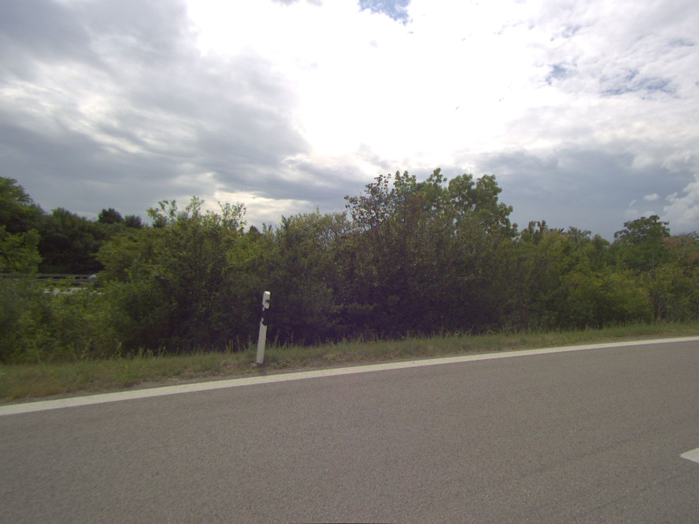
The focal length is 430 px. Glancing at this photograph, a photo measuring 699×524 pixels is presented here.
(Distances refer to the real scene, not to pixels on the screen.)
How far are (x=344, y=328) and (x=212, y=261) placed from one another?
13.8ft

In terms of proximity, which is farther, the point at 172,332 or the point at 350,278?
the point at 350,278

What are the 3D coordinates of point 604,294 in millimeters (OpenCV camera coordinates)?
(10152, 1256, 17110)

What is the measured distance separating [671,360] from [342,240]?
29.8ft

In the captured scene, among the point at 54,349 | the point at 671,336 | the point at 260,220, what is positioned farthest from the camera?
the point at 260,220

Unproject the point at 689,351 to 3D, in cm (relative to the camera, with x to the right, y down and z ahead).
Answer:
(614, 155, 775)

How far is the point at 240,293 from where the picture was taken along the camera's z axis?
11.5 metres

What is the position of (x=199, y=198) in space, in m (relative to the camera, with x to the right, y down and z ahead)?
(-4.90, -2.00, 14.09)

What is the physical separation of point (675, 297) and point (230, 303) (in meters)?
19.9

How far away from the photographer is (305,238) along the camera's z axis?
1499 cm

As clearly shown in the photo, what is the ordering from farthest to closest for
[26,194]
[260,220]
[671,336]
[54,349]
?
1. [26,194]
2. [260,220]
3. [54,349]
4. [671,336]

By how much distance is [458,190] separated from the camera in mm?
23372

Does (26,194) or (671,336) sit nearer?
(671,336)

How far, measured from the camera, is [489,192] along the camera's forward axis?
2298 centimetres

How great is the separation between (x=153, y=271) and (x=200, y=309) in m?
2.00

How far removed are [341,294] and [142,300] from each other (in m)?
5.49

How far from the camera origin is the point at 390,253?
13.3 m

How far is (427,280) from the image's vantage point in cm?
1387

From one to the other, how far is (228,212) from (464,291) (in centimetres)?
828

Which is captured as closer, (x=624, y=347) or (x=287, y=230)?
(x=624, y=347)

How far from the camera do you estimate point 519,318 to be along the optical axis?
675 inches

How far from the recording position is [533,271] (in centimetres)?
1645

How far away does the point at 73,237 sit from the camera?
5605 centimetres
